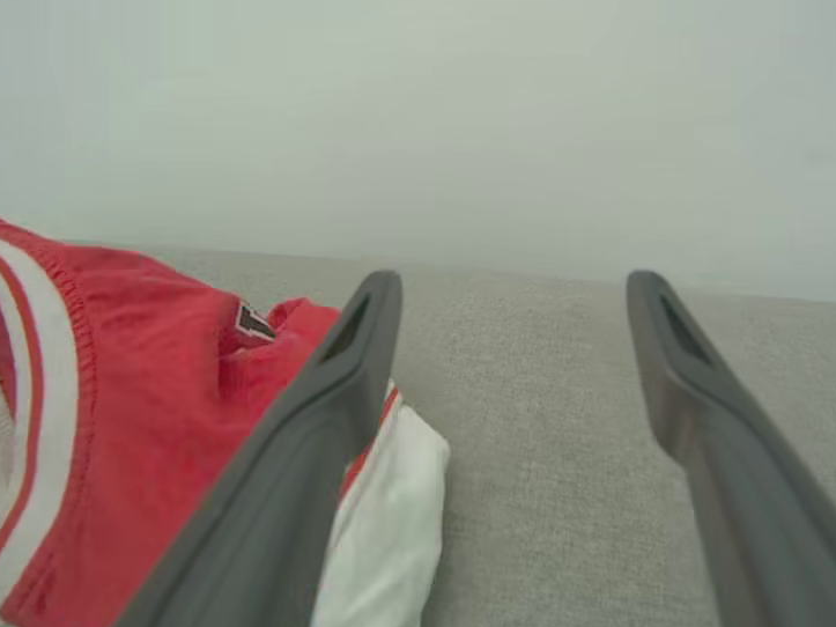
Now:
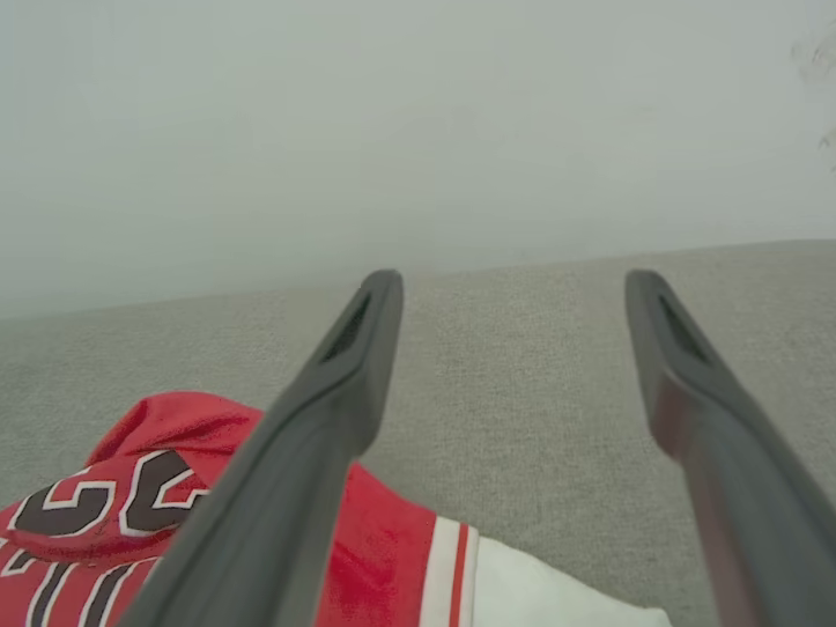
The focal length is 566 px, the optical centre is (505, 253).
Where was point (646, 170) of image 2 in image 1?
[805, 215]
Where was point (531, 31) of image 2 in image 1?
[716, 55]
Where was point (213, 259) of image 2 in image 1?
[350, 227]
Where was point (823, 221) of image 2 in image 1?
out of view
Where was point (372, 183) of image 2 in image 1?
[520, 180]
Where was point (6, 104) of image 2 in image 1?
[201, 48]
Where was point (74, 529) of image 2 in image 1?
hidden
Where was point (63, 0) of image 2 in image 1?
out of view
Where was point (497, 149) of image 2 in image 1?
[653, 168]
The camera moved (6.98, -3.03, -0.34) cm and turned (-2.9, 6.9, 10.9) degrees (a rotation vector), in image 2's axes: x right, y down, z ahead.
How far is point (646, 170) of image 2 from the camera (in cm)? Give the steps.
Match in image 1: (805, 215)
Lens distortion: small
Without the rotation = (805, 215) rotated by (2.9, -6.9, -10.9) degrees = (710, 142)
Parallax in x = 710 - 646 = 64 px
Pixels from centre = 710 - 505 = 205 px
Depth = (focal length · move right - pixels from centre · move ahead) / parallax = (566 · 6.98 - 205 · (-0.34)) / 64 = (3950.68 - (-69.7)) / 64 = 4020.38 / 64 = 62.8 cm
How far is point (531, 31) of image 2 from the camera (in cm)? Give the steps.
Match in image 1: (716, 55)
Lens distortion: small
Without the rotation = (716, 55) rotated by (2.9, -6.9, -10.9) degrees = (602, 0)
Parallax in x = 602 - 531 = 71 px
Pixels from centre = 602 - 505 = 97 px
Depth = (focal length · move right - pixels from centre · move ahead) / parallax = (566 · 6.98 - 97 · (-0.34)) / 71 = (3950.68 - (-32.98)) / 71 = 3983.66 / 71 = 56.1 cm
